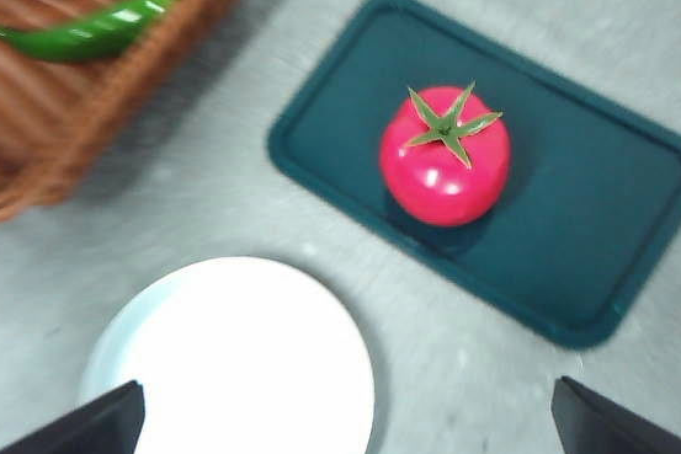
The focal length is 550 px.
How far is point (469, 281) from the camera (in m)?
0.361
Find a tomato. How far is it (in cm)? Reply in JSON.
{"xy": [446, 156], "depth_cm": 31.4}
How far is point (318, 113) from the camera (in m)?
0.405
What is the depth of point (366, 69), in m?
0.409
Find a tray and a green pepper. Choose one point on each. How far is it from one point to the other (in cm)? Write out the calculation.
Tray: at (610, 227), depth ≈ 36.1 cm
Green pepper: at (85, 30), depth ≈ 39.6 cm
Gap across the image ≈ 38.3 cm
Depth gap = 39.6 - 36.1 = 3.5 cm
Total distance = √(gap across the image² + depth gap²) = √(38.3² + 3.5²) = 38.5 cm
